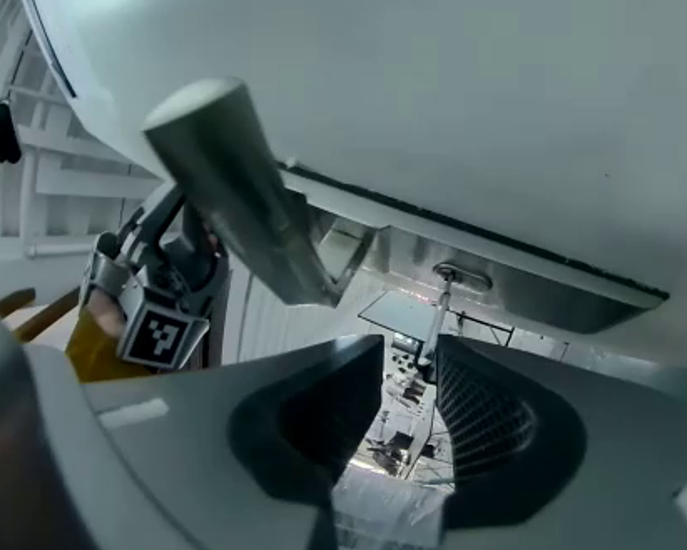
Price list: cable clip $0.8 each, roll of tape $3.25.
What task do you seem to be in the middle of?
It looks like a large pale door or panel with a metal bar handle is being opened or closed.
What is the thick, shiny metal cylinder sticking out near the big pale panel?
A metal bar, likely a handle
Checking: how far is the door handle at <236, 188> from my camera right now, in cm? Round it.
~6 centimeters
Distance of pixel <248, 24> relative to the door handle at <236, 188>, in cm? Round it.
~8 centimeters
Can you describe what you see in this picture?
Dark gripper jaws are in front of a large pale panel with a thick metal bar, while a mechanical device bearing a black-and-white square marker is at the left and a cluttered area shows through the gap below.
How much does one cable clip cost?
One cable clip costs $0.8.
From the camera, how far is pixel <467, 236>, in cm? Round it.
~12 centimeters
